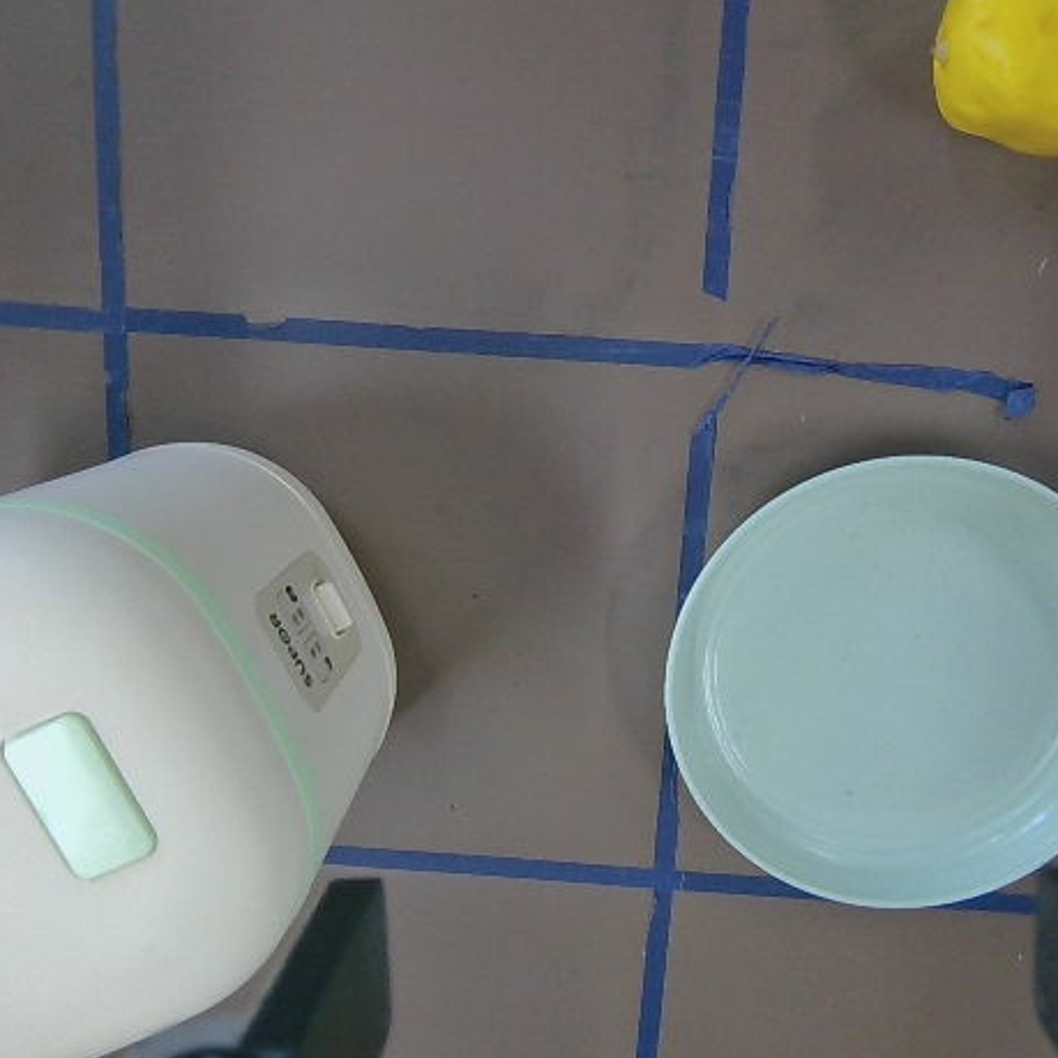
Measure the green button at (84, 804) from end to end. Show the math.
True size ≈ 4.4 cm
Endpoints: (38, 725), (121, 866)
Size in pixels = √((121 − 38)² + (866 − 725)²) = 164 px
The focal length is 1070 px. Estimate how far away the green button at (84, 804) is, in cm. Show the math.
Distance from the camera = focal length × true size / size in pixels = 1070 × 4.4 / 164 = 28.7 cm
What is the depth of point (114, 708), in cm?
28.1
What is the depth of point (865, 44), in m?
0.40
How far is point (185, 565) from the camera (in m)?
0.31
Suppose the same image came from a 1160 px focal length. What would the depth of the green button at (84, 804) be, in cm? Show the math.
Distance from the camera = focal length × true size / size in pixels = 1160 × 4.4 / 164 = 31.1 cm
